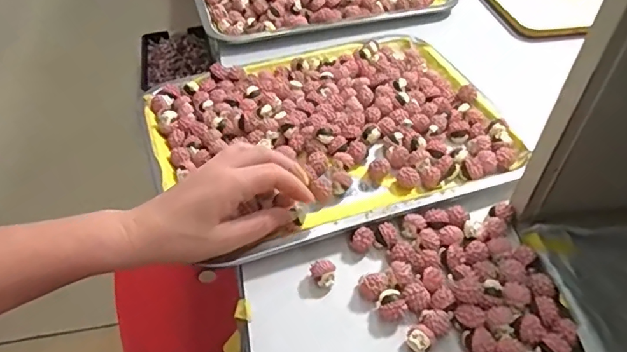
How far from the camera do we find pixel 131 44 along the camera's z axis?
7.526 ft

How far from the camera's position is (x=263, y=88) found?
55.2cm

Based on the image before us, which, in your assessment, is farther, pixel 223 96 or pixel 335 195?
pixel 223 96

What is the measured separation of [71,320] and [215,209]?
1185 millimetres

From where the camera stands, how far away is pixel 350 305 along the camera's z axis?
0.387 m

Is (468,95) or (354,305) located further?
(468,95)

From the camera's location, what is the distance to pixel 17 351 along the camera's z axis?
1.182 meters

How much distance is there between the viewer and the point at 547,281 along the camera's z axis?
1.287ft

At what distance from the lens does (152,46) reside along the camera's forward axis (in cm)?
186.7

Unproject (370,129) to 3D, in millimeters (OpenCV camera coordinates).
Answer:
(56, -47, 503)

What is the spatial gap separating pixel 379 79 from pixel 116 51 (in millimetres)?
2047

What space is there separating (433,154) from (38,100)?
7.434 ft

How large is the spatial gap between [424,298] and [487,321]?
45 mm

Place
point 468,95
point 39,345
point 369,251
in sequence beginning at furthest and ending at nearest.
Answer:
point 39,345
point 468,95
point 369,251

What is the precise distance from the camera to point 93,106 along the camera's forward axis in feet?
7.577

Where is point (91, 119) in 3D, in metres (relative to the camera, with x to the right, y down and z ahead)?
(-1.067, -0.271, 2.340)

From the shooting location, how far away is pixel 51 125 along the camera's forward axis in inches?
90.34

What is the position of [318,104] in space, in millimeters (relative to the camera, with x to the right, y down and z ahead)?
(5, -76, 529)

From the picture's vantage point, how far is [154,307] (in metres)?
0.697

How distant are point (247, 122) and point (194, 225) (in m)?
0.156

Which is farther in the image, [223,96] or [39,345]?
[39,345]

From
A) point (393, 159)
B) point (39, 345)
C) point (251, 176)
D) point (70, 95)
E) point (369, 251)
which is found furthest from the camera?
point (70, 95)

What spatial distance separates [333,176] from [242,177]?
0.362 feet
